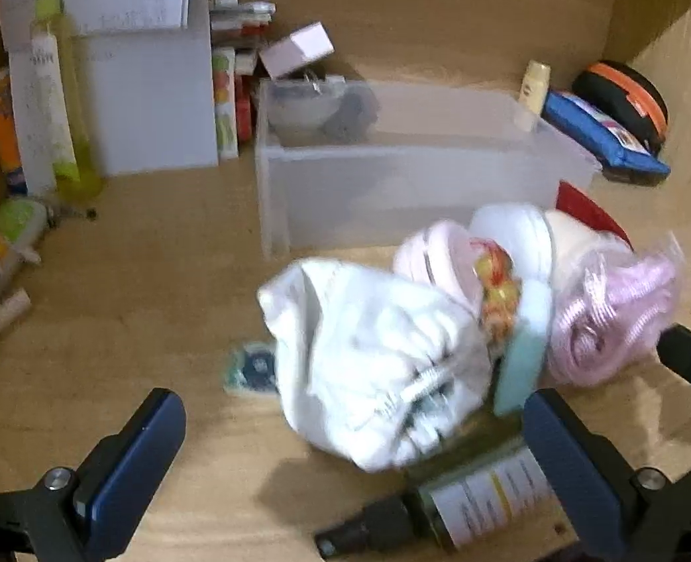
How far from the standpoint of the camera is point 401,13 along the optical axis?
0.415m

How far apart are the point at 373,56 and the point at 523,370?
1.382 ft

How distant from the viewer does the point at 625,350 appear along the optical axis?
0.602ft

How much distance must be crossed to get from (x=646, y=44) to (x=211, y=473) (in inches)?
26.36

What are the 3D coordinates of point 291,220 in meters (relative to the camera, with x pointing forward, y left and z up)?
(0.258, 0.035, 0.039)

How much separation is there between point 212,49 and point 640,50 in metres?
0.556

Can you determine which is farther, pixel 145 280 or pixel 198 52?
pixel 198 52

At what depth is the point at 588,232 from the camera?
205mm

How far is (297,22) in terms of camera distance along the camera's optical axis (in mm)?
403

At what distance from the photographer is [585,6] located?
0.416 metres

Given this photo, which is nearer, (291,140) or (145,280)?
(145,280)

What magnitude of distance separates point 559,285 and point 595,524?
16.2 centimetres

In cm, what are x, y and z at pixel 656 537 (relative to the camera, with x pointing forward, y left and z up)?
(4.3, -5.1, -4.3)

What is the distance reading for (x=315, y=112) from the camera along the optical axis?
1.180ft

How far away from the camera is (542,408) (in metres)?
0.096

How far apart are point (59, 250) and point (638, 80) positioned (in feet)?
2.149

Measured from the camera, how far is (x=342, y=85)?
345 millimetres

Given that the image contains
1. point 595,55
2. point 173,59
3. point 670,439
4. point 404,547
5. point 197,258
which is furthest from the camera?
point 595,55

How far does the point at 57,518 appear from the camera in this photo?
50 millimetres

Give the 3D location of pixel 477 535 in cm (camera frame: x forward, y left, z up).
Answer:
(11.7, -4.5, -8.9)

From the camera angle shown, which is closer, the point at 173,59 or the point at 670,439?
the point at 670,439

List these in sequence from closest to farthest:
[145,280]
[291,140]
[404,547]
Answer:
[404,547] → [145,280] → [291,140]

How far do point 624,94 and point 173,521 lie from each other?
0.598 meters
